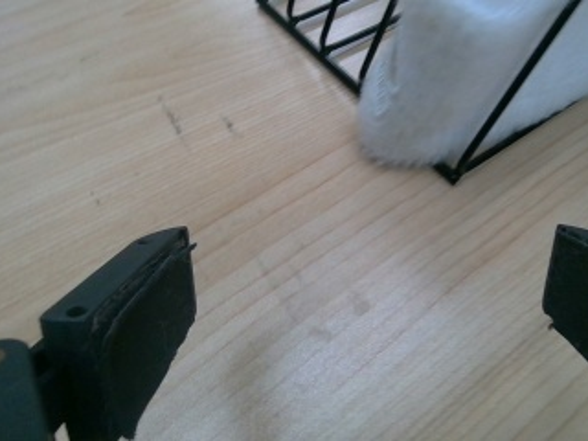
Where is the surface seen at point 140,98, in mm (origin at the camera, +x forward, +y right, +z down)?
(204, -75, -61)

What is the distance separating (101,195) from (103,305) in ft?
0.410

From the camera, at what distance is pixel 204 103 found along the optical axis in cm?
19.6

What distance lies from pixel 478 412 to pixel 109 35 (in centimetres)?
25.6

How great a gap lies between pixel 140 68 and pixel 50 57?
55 mm

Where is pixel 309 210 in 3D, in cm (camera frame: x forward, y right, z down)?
(15.9, 0.7, -0.4)

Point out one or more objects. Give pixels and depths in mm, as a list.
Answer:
- hat (476,74): 117 mm

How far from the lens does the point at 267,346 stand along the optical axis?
0.439ft

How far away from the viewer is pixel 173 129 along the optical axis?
19.0 centimetres

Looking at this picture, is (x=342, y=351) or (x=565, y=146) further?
(x=565, y=146)

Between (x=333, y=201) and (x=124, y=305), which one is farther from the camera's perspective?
(x=333, y=201)

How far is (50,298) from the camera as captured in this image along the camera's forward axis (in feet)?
0.503

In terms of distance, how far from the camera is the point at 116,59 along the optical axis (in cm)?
22.1

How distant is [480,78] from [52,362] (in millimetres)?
128

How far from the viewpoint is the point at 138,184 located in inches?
6.92

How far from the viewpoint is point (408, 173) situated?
162 mm

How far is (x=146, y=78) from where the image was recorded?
0.211m

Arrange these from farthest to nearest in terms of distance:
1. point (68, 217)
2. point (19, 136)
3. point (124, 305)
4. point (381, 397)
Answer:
point (19, 136) > point (68, 217) > point (381, 397) > point (124, 305)
